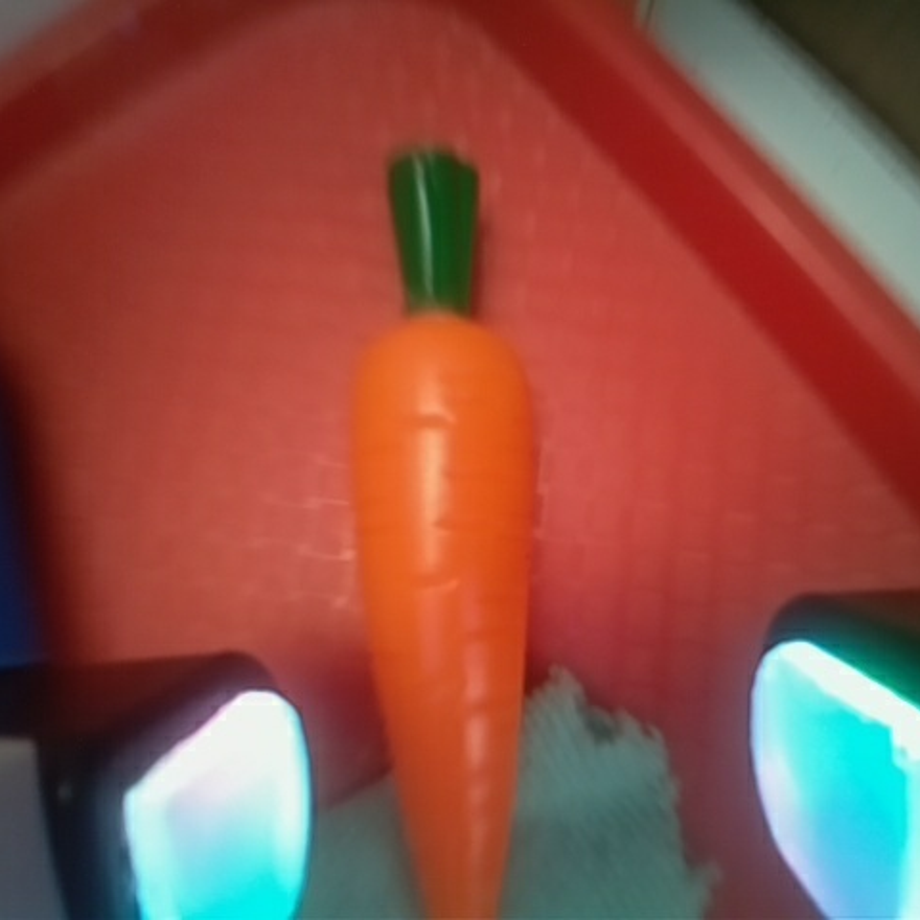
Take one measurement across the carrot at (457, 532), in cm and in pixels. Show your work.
True size: about 2.9 cm
Opposite edges: (357, 532), (531, 532)
Apparent size = 531 - 357 = 174 px
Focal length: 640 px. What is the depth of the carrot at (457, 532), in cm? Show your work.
Depth = focal length * true size / apparent size = 640 * 2.9 / 174 = 10.7 cm
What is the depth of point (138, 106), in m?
0.135
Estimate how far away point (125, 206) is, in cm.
13.0
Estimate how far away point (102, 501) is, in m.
0.118
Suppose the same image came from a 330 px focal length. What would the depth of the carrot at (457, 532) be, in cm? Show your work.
Depth = focal length * true size / apparent size = 330 * 2.9 / 174 = 5.5 cm
